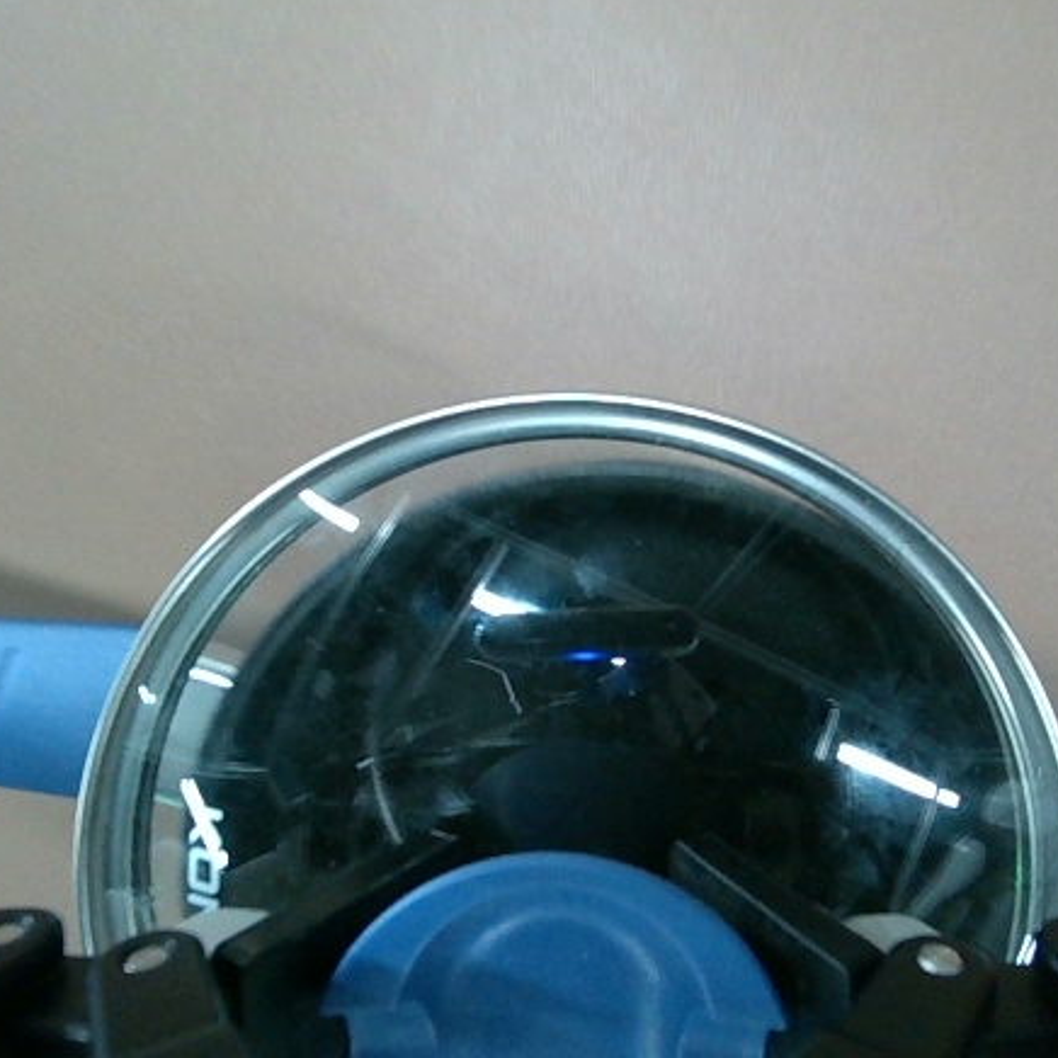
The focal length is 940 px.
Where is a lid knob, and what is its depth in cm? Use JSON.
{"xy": [554, 962], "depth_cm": 11.6}
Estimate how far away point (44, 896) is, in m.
0.277
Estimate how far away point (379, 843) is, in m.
0.156
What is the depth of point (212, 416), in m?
0.259
